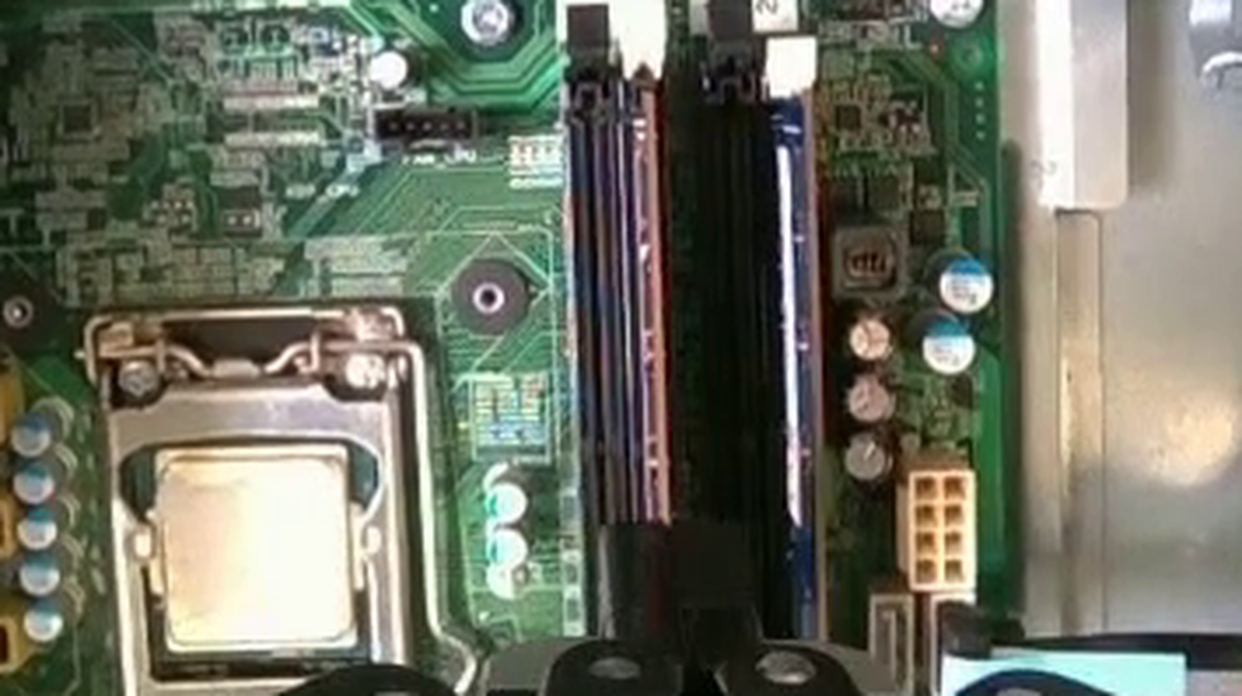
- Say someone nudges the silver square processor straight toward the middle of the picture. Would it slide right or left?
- Right
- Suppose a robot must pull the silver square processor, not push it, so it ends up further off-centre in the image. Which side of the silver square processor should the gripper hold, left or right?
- Left
